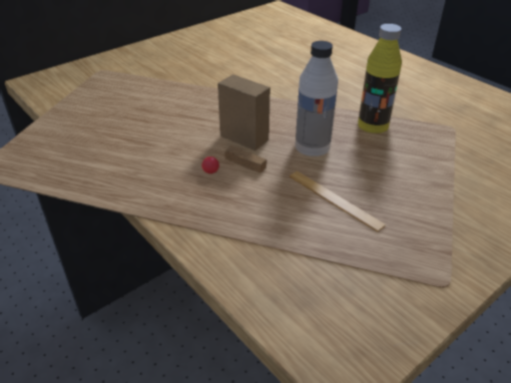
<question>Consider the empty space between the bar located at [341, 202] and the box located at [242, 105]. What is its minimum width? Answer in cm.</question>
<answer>8.2</answer>
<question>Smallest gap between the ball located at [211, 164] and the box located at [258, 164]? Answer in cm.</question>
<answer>2.5</answer>
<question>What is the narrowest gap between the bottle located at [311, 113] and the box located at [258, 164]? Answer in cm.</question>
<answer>6.7</answer>
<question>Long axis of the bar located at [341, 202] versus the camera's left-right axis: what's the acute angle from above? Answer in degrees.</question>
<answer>47</answer>
